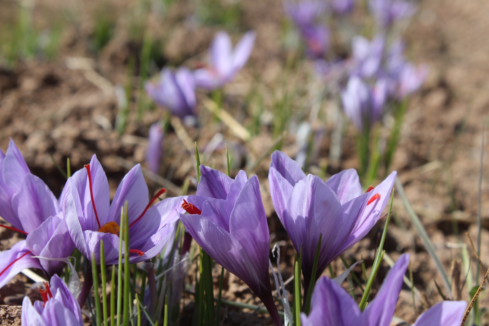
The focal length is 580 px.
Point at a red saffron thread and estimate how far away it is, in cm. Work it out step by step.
Pixel: (92, 192)
Opposite edges: (86, 164), (99, 228)
Span in the image = √((99 − 86)² + (228 − 164)²) = 65 px
Actual span ≈ 2.5 cm
Distance = focal length × actual span / span in the image = 580 × 2.5 / 65 = 22.3 cm
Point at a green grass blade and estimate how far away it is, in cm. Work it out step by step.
Pixel: (377, 259)
Opposite edges: (362, 310), (392, 189)
Span in the image = √((392 − 362)² + (310 − 189)²) = 125 px
Actual span ≈ 4.5 cm
Distance = focal length × actual span / span in the image = 580 × 4.5 / 125 = 20.9 cm
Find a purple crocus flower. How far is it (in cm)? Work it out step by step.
Pixel: (323, 210)
Opposite edges: (270, 189), (372, 226)
Span in the image = √((372 − 270)² + (226 − 189)²) = 109 px
Actual span ≈ 4.0 cm
Distance = focal length × actual span / span in the image = 580 × 4.0 / 109 = 21.3 cm
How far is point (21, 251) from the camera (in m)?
0.23
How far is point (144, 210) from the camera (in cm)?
23.7
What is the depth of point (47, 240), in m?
0.22
